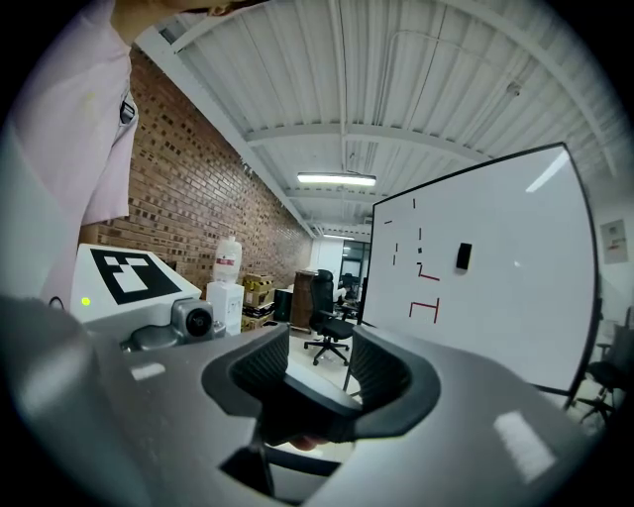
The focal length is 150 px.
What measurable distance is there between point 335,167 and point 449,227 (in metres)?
2.349

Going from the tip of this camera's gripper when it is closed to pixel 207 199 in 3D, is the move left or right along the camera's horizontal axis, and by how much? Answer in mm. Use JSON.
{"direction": "left", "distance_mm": 1205}

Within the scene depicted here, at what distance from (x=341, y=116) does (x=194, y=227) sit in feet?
6.251

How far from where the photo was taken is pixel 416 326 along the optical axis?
2.125 feet

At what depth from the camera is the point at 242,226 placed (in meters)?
2.031

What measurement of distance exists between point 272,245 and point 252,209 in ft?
3.229

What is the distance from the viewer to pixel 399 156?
1.881 m

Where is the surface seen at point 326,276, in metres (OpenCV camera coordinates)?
(0.117, 0.338, 2.102)

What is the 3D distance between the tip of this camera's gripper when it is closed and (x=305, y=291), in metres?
2.319

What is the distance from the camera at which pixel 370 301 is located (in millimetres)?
988

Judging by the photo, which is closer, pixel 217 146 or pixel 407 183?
pixel 217 146

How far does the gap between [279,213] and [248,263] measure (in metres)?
1.389

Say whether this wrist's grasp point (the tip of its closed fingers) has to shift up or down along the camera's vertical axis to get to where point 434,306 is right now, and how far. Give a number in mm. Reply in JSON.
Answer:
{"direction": "down", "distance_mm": 203}

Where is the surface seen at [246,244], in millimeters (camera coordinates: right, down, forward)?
(-1111, -139, 2173)

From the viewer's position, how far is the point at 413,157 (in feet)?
5.953

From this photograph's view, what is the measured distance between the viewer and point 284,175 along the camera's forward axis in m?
2.886

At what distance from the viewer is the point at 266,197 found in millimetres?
2561

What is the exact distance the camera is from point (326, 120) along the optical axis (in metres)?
1.508

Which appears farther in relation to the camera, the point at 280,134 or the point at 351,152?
the point at 351,152

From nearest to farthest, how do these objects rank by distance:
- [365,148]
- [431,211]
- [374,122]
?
[431,211] < [374,122] < [365,148]

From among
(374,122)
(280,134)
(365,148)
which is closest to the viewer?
(374,122)

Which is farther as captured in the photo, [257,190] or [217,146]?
[257,190]

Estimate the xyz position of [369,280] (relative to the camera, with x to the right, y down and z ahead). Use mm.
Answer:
(373, 200, 1036)

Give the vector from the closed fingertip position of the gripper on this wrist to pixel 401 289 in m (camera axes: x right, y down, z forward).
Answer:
(0.486, 0.157, 0.675)

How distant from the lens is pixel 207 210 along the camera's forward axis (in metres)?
1.399

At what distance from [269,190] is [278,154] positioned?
0.665 metres

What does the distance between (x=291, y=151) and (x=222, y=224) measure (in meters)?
1.588
